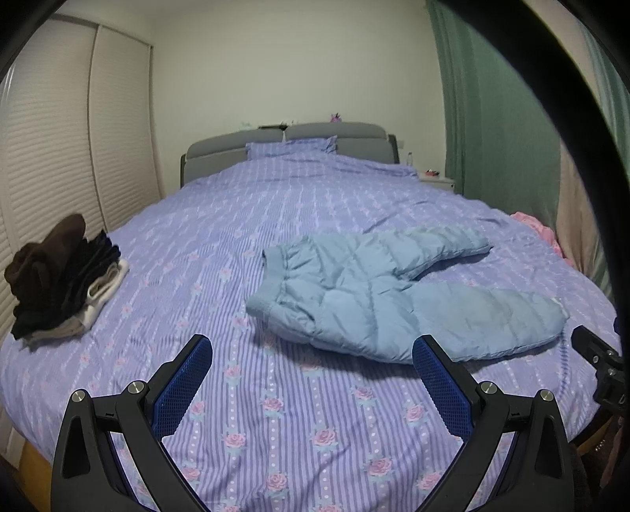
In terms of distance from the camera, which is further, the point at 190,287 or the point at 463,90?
the point at 463,90

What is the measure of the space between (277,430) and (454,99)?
245.0 cm

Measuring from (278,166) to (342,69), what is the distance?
1.244 m

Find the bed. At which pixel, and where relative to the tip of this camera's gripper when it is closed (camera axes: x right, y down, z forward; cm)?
(275,212), offset (-11.8, -21.1, 60.5)

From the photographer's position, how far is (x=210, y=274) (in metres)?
0.448

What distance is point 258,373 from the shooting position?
0.269 meters

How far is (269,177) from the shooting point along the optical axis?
1.393 meters

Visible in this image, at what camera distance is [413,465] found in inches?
6.42

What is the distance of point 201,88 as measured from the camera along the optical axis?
161.5 cm

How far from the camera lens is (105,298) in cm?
36.9

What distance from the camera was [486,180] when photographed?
139.8 cm

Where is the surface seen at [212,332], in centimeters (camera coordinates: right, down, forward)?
(-14.6, 8.9, 32.3)

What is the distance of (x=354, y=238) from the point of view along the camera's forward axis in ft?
1.600

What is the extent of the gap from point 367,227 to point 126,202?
1904 millimetres

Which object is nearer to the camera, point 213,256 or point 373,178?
point 213,256

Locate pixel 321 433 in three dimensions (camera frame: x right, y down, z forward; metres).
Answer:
(0.008, 0.163, 0.206)

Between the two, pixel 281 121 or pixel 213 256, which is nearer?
pixel 213 256

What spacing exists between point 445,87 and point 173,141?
2.629 metres
